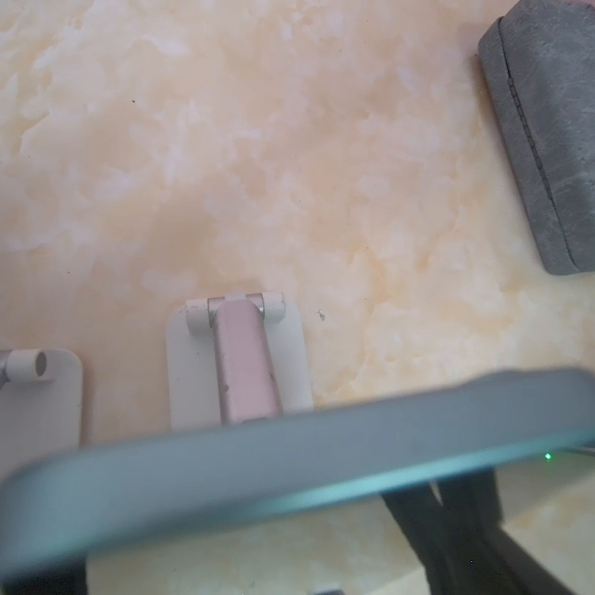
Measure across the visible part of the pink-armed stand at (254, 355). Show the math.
Real size: about 6.8 cm
Edges: (168, 367), (305, 349)
Size in pixels = sqrt((305 - 168)^2 + (367 - 349)^2) = 138 px
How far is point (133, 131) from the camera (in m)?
0.183
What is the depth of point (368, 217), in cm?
19.5
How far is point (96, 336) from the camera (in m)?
0.159
